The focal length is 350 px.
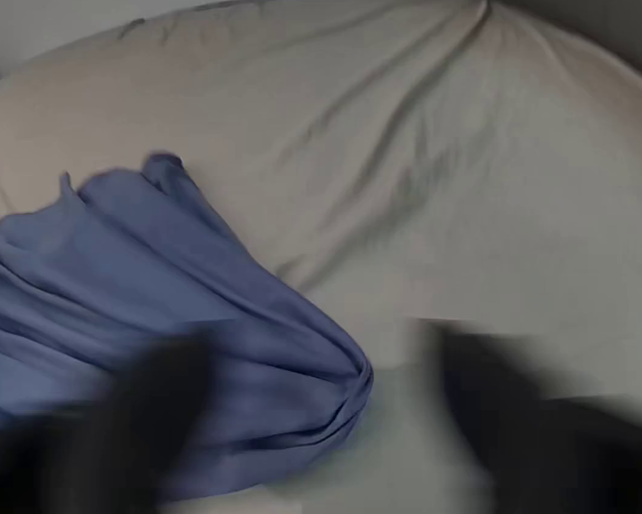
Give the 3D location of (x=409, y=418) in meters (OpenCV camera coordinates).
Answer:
(0.045, 0.086, 0.169)

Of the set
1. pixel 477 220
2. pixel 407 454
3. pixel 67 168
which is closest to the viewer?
pixel 407 454

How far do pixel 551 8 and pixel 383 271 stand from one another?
0.861 metres

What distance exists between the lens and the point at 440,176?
0.262 metres

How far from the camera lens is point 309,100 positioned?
1.145 feet

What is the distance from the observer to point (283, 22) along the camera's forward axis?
1.769 feet

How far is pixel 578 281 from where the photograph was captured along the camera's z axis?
193 millimetres

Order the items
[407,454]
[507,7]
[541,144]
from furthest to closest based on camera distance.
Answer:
[507,7]
[541,144]
[407,454]

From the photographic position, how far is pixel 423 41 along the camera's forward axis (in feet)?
1.417

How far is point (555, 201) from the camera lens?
234mm

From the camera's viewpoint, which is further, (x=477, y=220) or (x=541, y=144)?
(x=541, y=144)

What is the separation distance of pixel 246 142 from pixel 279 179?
0.226 ft

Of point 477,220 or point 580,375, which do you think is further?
point 477,220

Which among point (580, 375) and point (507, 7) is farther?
point (507, 7)

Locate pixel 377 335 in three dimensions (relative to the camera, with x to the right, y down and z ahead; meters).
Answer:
(0.032, 0.045, 0.195)

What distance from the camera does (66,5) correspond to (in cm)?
86.1

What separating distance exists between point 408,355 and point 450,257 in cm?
7.2

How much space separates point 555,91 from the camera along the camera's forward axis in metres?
0.329

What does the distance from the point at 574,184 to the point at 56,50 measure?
1260 mm

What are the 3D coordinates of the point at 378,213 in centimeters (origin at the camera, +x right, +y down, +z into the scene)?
(4.2, -3.1, 24.6)

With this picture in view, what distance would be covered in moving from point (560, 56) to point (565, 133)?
245 millimetres

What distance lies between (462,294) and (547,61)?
1.396ft

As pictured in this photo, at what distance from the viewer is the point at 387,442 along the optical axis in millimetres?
163
